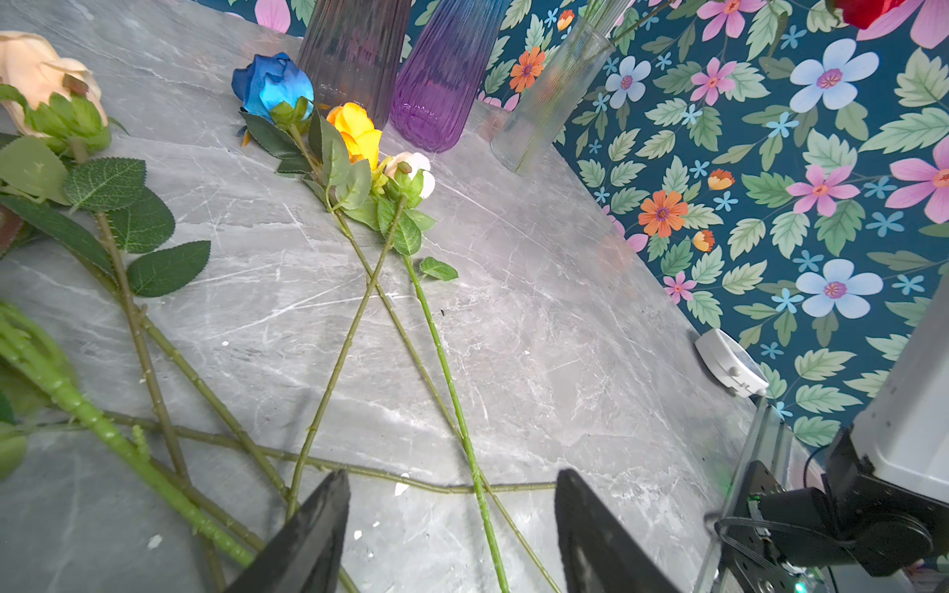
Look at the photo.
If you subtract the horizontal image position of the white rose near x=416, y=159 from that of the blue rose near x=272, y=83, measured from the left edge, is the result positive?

no

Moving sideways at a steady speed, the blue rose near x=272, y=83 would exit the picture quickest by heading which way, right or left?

left

